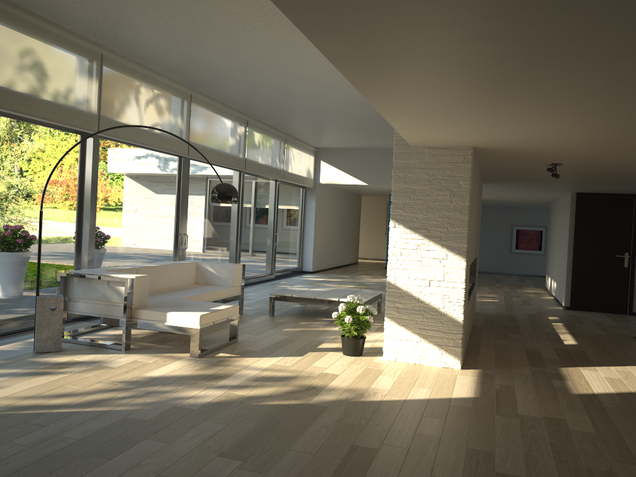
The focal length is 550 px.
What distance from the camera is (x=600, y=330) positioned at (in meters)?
7.24

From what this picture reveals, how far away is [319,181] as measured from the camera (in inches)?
524

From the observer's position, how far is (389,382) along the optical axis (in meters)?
4.32

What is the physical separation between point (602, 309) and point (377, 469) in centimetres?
763

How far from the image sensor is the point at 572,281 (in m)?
9.10

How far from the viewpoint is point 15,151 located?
5263 mm

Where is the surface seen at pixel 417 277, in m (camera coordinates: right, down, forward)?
(0.89, 0.41, 4.93)

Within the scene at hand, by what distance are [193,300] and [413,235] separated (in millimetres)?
2307

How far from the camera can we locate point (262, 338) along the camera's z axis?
5681mm

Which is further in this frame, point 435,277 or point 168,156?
point 168,156

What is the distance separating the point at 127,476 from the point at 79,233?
4.15 m

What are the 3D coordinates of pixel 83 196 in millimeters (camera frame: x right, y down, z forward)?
(-2603, -387, 6114)

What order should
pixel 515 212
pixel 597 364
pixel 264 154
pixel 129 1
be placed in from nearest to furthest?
pixel 129 1 < pixel 597 364 < pixel 264 154 < pixel 515 212

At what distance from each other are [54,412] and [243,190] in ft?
21.9

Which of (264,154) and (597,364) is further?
(264,154)

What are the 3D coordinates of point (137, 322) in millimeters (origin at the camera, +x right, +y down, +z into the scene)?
(-1617, 818, 4936)

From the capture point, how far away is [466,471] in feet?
9.11

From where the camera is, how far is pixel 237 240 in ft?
31.7

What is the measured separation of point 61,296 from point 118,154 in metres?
2.36

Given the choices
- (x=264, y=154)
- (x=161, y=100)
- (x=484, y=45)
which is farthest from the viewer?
(x=264, y=154)

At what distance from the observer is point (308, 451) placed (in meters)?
2.92

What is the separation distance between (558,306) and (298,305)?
468 cm

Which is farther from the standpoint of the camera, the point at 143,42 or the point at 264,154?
the point at 264,154
